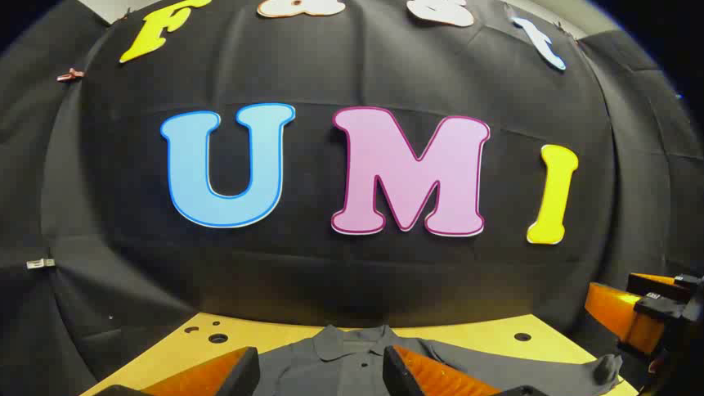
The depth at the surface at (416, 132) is 54 cm.
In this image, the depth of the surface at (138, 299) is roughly 53 cm.
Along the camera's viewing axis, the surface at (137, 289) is 54 cm out.
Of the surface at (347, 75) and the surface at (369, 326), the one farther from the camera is the surface at (369, 326).
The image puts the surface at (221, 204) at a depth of 54 cm.
